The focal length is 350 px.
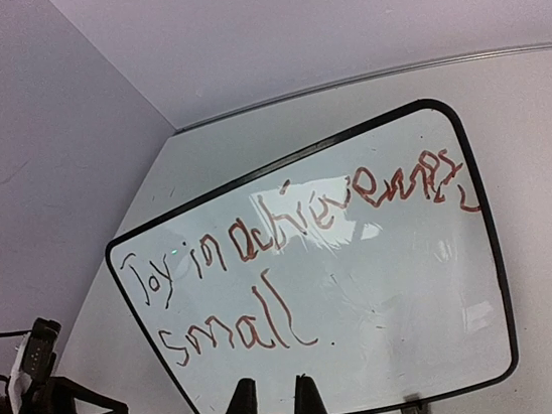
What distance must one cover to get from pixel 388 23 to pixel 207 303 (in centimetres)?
49.3

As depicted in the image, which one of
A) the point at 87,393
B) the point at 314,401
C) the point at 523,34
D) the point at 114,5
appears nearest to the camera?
the point at 314,401

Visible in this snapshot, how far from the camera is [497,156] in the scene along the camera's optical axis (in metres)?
0.329

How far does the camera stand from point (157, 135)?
34.09 inches

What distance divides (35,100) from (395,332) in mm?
771

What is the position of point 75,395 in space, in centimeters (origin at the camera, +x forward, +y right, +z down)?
(27.1, -20.1, 18.7)

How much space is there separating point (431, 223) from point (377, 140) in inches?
2.32

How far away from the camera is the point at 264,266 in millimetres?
235

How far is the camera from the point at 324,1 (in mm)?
489

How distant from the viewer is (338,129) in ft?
1.628

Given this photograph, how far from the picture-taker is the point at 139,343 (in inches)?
18.39

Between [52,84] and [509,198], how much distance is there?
2.766 ft

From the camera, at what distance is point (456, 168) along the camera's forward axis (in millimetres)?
181

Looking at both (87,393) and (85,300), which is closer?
(87,393)

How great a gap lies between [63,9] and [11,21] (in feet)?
0.433

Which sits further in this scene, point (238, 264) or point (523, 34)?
point (523, 34)

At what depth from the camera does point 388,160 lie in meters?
0.193

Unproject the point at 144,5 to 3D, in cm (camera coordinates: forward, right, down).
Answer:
(58.1, -26.2, -40.4)

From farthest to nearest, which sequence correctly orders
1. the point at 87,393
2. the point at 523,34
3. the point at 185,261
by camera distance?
the point at 523,34 → the point at 87,393 → the point at 185,261

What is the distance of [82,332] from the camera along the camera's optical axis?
57.6 cm

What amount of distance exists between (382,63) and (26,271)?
2.561 ft

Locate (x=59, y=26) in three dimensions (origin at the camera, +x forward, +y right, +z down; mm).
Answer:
(631, -506, -426)

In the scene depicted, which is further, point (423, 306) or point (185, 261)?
point (185, 261)
